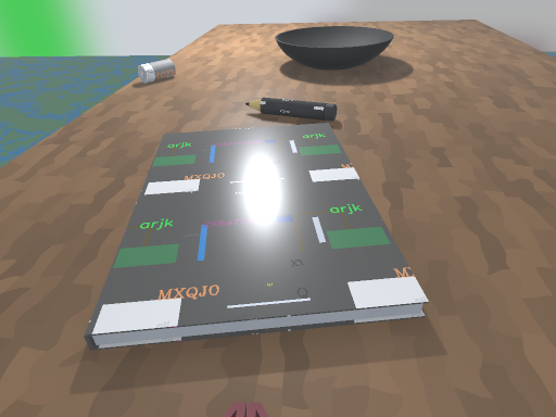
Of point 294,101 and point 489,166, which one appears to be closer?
point 489,166

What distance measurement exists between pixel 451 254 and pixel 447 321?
0.180 feet

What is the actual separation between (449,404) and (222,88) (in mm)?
483

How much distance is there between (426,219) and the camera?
26.6cm

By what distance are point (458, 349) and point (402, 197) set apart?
13.4cm

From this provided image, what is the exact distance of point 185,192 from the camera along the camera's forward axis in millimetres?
285

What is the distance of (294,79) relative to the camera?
1.864 feet

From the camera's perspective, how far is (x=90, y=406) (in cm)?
16.3

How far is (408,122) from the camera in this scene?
416mm

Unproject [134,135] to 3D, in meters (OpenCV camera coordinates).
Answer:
(-0.153, -0.078, 0.411)

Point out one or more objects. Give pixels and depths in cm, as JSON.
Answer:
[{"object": "marker", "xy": [295, 109], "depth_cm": 42.6}, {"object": "bowl", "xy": [333, 39], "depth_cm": 69.3}, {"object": "battery", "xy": [156, 71], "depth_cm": 57.4}, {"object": "book", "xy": [251, 243], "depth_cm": 23.2}]

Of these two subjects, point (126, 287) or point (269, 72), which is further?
point (269, 72)

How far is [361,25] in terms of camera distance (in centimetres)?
95.3

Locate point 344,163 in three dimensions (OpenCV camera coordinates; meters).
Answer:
(0.055, -0.037, 0.315)

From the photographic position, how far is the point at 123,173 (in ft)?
1.112

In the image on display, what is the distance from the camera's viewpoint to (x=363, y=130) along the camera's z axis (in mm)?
400

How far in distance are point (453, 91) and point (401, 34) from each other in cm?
41.4
